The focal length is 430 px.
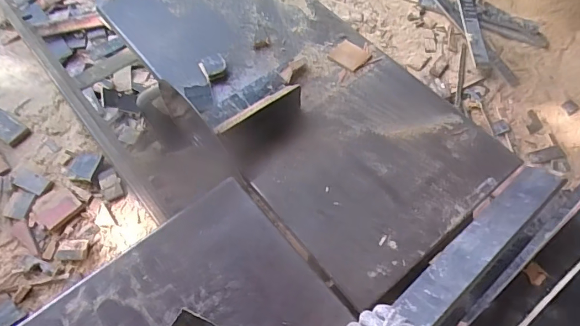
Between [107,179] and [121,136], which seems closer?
[107,179]

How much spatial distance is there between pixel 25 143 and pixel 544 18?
201.3cm

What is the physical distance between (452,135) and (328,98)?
0.758 feet

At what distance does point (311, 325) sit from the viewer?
24.45 inches

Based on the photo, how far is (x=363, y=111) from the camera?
78.7 cm

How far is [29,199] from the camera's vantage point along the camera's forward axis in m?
0.80

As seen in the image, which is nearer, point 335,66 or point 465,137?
point 465,137

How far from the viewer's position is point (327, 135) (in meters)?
0.77

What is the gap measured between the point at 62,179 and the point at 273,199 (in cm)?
42.2

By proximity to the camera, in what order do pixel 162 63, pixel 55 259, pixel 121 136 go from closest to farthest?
1. pixel 55 259
2. pixel 162 63
3. pixel 121 136

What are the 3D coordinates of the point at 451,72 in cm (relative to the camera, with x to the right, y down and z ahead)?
(65.8, -37.0, 175.4)

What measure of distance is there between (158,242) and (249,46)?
0.42 metres

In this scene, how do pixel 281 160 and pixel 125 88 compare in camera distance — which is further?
pixel 125 88

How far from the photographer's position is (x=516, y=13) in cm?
186.0

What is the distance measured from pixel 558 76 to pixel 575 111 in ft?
0.57

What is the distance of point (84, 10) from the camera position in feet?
5.19

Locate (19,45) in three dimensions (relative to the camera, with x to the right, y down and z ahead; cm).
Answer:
(-58.5, -25.4, 93.1)

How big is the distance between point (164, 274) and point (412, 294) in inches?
14.40

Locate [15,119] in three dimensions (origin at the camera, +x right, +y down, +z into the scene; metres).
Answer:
(-0.565, -0.090, 0.886)

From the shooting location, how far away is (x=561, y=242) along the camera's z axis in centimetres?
66.1

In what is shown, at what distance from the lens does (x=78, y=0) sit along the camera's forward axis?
5.378ft

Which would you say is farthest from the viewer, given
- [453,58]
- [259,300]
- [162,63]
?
[453,58]

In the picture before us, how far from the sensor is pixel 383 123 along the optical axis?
77.3cm
